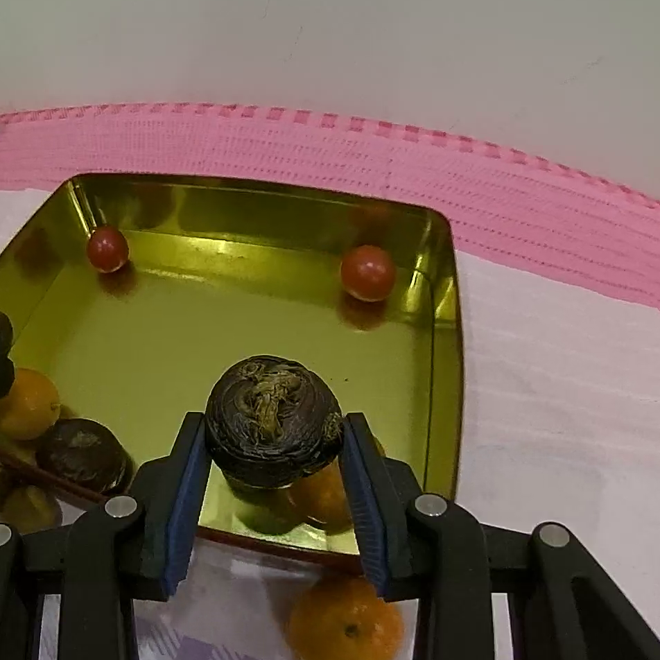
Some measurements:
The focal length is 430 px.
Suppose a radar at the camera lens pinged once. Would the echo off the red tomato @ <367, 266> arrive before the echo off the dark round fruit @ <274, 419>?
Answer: No.
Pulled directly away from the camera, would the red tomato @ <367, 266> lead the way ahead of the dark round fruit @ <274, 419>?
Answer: Yes.
